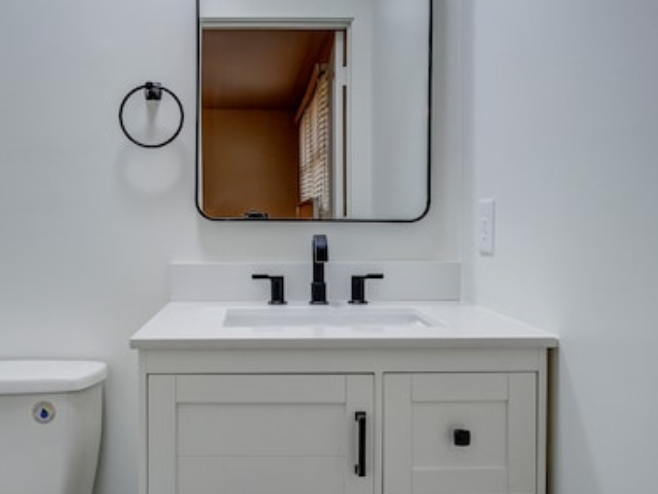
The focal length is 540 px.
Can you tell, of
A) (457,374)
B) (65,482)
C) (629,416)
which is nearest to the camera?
(629,416)

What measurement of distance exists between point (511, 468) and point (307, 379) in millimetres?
421

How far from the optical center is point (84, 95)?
1398 mm

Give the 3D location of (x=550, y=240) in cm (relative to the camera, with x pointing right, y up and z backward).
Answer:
(42, 1, -111)

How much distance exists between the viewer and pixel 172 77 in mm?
1434

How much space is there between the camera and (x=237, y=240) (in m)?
1.49

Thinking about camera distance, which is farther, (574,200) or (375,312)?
(375,312)

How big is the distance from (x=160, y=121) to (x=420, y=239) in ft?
2.63

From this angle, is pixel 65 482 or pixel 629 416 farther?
pixel 65 482

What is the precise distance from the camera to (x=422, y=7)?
1.53 metres

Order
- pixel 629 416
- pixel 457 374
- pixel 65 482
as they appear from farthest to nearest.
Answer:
pixel 65 482
pixel 457 374
pixel 629 416

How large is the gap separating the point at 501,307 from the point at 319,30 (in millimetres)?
855

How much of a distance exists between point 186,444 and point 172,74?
971 mm

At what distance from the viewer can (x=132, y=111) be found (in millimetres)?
1416

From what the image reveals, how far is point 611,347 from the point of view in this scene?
3.05ft

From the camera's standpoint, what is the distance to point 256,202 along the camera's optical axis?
148 centimetres

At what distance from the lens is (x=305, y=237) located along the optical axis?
152 cm

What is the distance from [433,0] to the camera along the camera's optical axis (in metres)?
1.54

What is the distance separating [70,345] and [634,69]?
1398 mm

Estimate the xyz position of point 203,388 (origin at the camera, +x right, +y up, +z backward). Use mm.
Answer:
(-237, -263, -992)

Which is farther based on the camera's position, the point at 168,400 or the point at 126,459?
the point at 126,459

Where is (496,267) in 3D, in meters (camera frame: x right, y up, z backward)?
(0.39, -0.05, -1.35)

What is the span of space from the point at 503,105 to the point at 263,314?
2.50 feet
